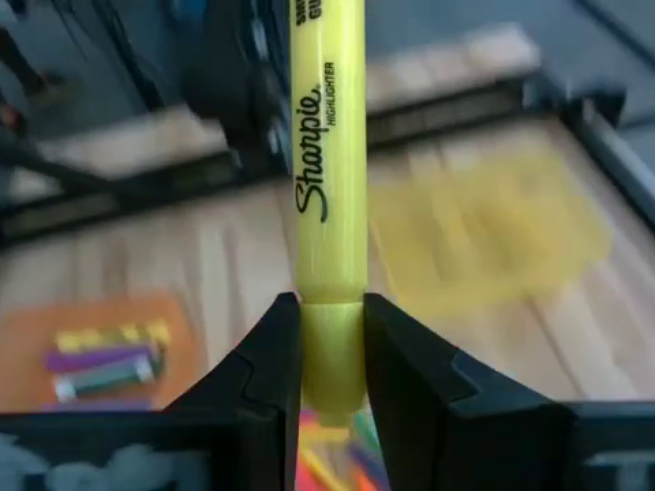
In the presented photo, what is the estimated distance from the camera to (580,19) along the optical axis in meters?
2.048

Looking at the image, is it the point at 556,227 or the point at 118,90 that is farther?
the point at 118,90

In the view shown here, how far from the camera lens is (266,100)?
44.6 cm

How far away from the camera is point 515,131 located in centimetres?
54.9

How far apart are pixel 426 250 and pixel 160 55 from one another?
194.2 centimetres

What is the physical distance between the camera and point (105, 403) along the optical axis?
1.337 feet

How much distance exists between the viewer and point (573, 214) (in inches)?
18.14

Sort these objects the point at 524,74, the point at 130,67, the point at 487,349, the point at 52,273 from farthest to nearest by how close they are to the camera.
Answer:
1. the point at 130,67
2. the point at 524,74
3. the point at 52,273
4. the point at 487,349

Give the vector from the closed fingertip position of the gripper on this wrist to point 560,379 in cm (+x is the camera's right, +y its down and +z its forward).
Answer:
(19.1, 9.5, 27.4)

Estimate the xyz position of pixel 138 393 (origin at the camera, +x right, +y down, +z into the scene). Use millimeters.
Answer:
(-182, 142, 413)

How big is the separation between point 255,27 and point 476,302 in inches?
13.82

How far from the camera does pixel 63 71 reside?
2.276 metres

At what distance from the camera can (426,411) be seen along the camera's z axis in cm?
6.9

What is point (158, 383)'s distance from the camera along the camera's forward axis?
41.7 centimetres

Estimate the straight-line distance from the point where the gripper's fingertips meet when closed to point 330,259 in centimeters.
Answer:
1.9

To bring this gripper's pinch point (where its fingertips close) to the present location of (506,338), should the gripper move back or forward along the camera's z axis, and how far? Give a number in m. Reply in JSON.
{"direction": "forward", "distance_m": 0.299}

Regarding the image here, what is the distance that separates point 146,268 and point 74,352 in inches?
4.63

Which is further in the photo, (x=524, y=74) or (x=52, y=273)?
(x=524, y=74)

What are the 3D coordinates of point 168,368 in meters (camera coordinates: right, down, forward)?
(-0.156, 0.121, 0.425)

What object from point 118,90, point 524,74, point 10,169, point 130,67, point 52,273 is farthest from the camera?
point 118,90

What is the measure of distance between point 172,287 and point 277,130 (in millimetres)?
213

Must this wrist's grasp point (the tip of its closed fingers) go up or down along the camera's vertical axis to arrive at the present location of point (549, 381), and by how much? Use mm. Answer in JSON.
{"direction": "down", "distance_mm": 96}

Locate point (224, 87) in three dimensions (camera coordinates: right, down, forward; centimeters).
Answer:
(-10.1, -15.4, 42.5)

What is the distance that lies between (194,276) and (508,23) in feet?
7.077

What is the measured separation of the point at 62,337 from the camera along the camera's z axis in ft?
1.447

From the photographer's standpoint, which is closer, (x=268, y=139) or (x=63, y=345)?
(x=63, y=345)

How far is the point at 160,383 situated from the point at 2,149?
289 mm
